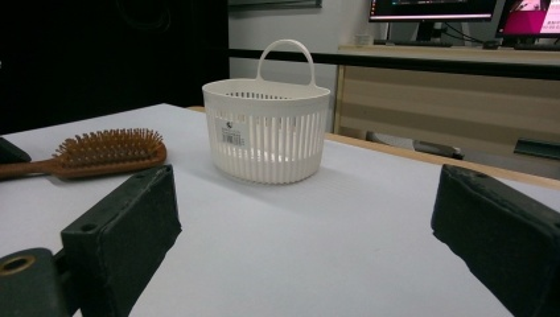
Please report the distance between the lens and pixel (503, 90). (in centimetres)
113.9 centimeters
How far does pixel (227, 270) sit from pixel (65, 93) in centimetres?
144.3 centimeters
What distance is there between pixel (503, 90) and pixel (478, 15) in centimetres?
50.8 centimeters
